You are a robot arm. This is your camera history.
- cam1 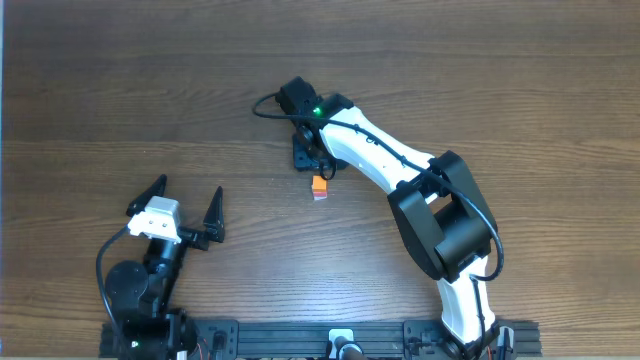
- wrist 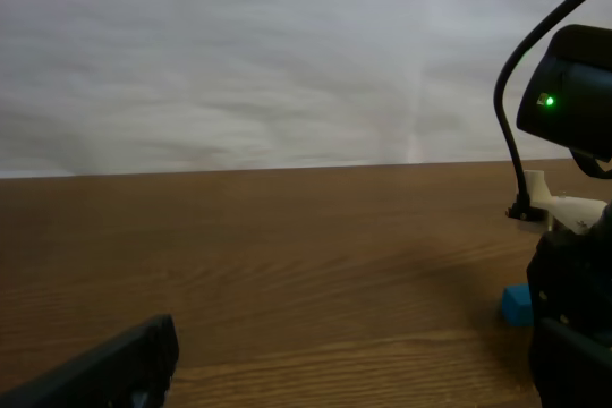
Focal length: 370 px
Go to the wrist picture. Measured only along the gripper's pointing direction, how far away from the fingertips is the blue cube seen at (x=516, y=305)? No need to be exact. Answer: 199 millimeters
